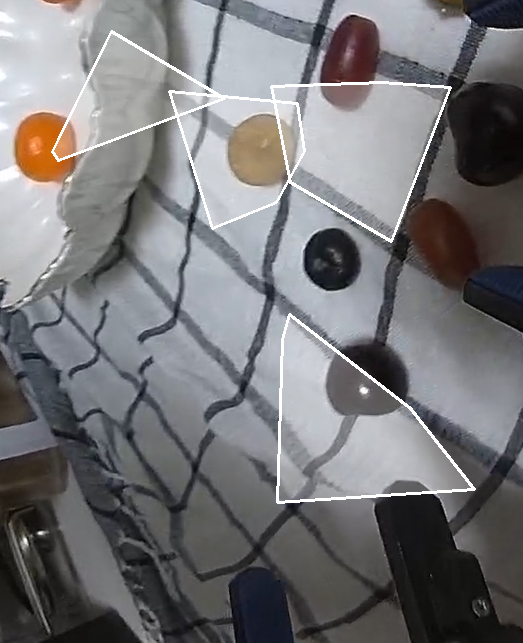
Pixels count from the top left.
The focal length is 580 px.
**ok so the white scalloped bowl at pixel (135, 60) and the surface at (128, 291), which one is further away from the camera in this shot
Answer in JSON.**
{"estimate": "surface at (128, 291)"}

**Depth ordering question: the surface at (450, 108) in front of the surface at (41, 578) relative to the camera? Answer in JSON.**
{"estimate": true}

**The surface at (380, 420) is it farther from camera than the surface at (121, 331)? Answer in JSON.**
{"estimate": false}

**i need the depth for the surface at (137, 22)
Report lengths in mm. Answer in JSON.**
{"estimate_mm": 213}

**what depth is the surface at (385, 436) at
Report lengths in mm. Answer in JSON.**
{"estimate_mm": 218}

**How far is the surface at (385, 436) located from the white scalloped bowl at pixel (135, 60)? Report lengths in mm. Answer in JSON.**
{"estimate_mm": 180}

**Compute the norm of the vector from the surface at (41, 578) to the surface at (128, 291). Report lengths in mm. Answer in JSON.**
{"estimate_mm": 399}

